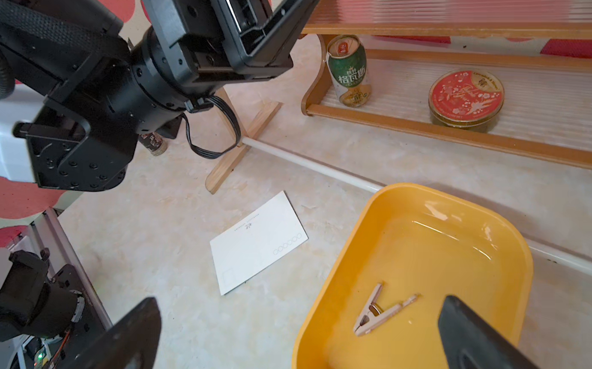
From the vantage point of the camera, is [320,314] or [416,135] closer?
[320,314]

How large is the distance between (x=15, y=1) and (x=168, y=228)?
424 mm

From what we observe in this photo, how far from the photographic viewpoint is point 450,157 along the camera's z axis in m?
0.426

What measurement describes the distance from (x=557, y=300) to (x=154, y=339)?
0.378 metres

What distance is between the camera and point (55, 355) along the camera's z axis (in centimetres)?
44.6

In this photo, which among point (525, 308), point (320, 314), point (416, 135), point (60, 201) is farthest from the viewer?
point (60, 201)

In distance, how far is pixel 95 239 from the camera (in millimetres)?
578

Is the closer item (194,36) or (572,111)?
(194,36)

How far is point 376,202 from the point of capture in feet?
1.180

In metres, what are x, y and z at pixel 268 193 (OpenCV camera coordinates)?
(-0.047, 0.010, 0.498)

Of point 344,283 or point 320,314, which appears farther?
point 344,283

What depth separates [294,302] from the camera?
1.286 ft

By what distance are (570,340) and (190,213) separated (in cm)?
52.0

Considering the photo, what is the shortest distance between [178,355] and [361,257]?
27.0 cm

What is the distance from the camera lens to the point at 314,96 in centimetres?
55.8

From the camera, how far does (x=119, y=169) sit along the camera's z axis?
0.725 ft

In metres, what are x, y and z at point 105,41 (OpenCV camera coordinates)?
(-0.119, -0.084, 0.171)

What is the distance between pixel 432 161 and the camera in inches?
16.96

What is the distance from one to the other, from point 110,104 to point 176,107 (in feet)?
0.157

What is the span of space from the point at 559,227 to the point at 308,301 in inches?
12.03

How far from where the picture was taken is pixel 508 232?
296 mm

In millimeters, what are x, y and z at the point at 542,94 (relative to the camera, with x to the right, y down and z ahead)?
(373, -129, 424)

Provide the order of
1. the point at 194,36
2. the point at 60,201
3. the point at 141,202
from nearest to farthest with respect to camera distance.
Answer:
the point at 194,36, the point at 141,202, the point at 60,201
